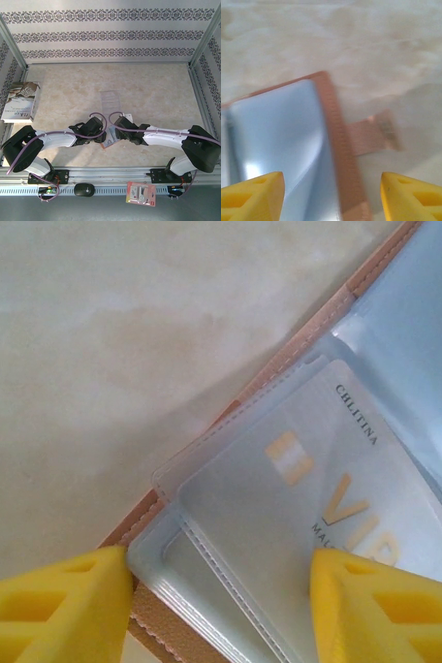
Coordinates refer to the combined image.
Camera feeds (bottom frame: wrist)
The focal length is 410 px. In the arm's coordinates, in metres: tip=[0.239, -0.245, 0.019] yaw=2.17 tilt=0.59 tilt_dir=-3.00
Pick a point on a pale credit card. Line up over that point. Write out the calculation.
Pale credit card: pixel (326, 478)
Going straight down, the gripper lands at: (219, 567)
Gap right in the picture ~ 0.025 m
Gap up in the picture ~ 0.021 m
Picture right, in the arm's axes = (cos(yaw), sin(yaw)) = (cos(2.17), sin(2.17)) = (-0.564, 0.826)
Picture up, in the arm's axes = (-sin(yaw), cos(yaw)) = (-0.826, -0.564)
Move = gap right * picture right + gap up * picture up = 0.025 * (-0.564, 0.826) + 0.021 * (-0.826, -0.564) = (-0.031, 0.009) m
Goal = tip + move = (0.239, -0.245) + (-0.031, 0.009) = (0.208, -0.236) m
Length of the move = sqrt((-0.031)**2 + 0.009**2) = 0.032 m
Lined up already (within 0.02 m)? 0.032 >= 0.02, so no
